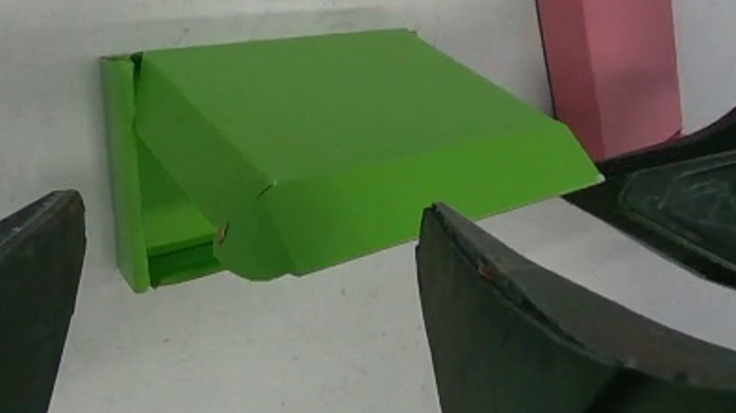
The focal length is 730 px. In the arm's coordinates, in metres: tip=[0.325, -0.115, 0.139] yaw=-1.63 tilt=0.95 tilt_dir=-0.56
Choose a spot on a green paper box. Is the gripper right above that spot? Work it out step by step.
Green paper box: at (279, 158)
Where the gripper would land: (62, 149)
Gap right in the image ≈ 0.029 m
Gap up in the image ≈ 0.006 m
Image right, in the arm's axes = (cos(yaw), sin(yaw)) = (cos(-1.63), sin(-1.63)) = (-0.059, -0.998)
Image up, in the arm's axes = (-sin(yaw), cos(yaw)) = (0.998, -0.059)
Move = gap right * image right + gap up * image up = 0.029 * (-0.059, -0.998) + 0.006 * (0.998, -0.059) = (0.004, -0.029) m
Target = tip + move = (0.325, -0.115) + (0.004, -0.029) = (0.329, -0.144) m
Distance to move = sqrt(0.004^2 + (-0.029)^2) = 0.029 m
Lined up (within 0.02 m)? 0.029 >= 0.02, so no
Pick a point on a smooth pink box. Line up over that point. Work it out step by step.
Smooth pink box: at (603, 2)
Where the gripper would land: (62, 149)
Gap right in the image ≈ 0.271 m
Gap up in the image ≈ 0.062 m
Image right, in the arm's axes = (cos(yaw), sin(yaw)) = (cos(-1.63), sin(-1.63)) = (-0.059, -0.998)
Image up, in the arm's axes = (-sin(yaw), cos(yaw)) = (0.998, -0.059)
Move = gap right * image right + gap up * image up = 0.271 * (-0.059, -0.998) + 0.062 * (0.998, -0.059) = (0.046, -0.274) m
Target = tip + move = (0.325, -0.115) + (0.046, -0.274) = (0.371, -0.389) m
Distance to move = sqrt(0.046^2 + (-0.274)^2) = 0.278 m
Lined up before the move (within 0.02 m)? 0.278 >= 0.02, so no
